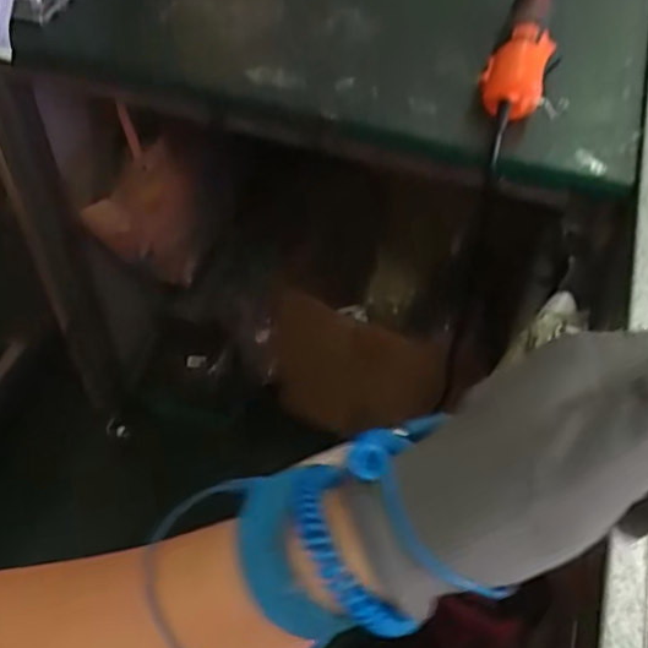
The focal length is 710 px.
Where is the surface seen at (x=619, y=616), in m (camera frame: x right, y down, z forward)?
(0.140, 0.139, 0.331)

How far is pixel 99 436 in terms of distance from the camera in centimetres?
130.5

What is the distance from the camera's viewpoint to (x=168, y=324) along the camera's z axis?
3.820ft

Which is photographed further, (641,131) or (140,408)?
(140,408)

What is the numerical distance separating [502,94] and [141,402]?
2.951 ft

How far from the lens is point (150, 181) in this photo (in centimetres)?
90.3

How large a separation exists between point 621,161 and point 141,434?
3.231 ft

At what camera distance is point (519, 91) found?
563mm

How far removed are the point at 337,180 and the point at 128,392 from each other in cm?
54.9

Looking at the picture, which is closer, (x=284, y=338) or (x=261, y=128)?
(x=261, y=128)

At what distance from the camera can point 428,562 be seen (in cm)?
19.3

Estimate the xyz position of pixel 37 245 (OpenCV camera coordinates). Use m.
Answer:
(-0.419, -0.114, 1.045)

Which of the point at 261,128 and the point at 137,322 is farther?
the point at 137,322

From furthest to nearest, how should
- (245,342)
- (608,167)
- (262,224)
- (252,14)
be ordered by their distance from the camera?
(245,342) → (262,224) → (252,14) → (608,167)

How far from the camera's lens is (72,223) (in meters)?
0.98

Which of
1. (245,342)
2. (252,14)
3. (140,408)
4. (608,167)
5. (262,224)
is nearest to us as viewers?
(608,167)

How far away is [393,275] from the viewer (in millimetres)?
1123

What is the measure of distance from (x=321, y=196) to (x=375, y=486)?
0.85 meters

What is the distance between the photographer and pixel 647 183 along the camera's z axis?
0.54 m

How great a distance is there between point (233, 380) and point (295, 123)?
0.64 m

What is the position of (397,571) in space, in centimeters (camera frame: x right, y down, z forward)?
(2.1, 6.9, 19.7)

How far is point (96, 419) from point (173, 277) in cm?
36.3

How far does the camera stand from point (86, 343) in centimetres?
120.7
